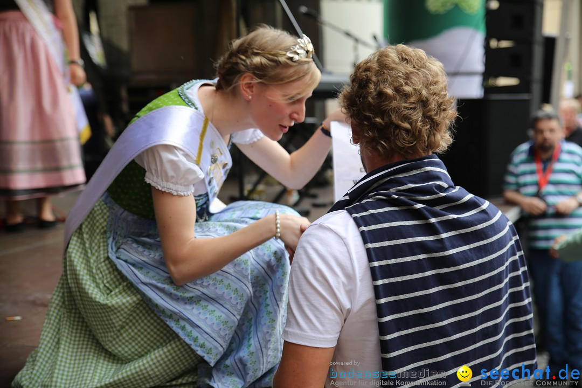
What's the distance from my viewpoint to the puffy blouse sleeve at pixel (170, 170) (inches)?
90.4 in.
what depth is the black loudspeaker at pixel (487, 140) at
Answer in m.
4.613 m.
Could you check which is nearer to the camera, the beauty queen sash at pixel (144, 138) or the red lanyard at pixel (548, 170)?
The beauty queen sash.
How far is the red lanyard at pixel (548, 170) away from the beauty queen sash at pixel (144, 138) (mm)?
2711 mm.
